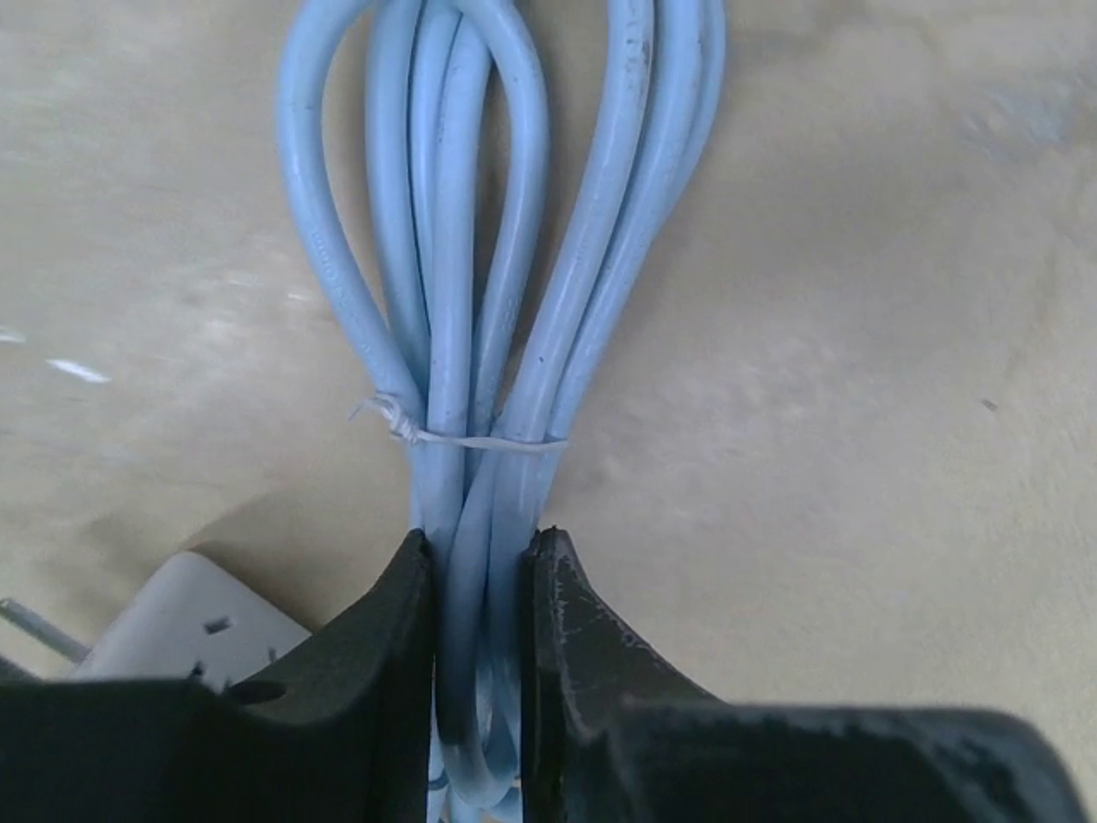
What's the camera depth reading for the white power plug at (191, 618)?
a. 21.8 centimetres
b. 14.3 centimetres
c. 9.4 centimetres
b
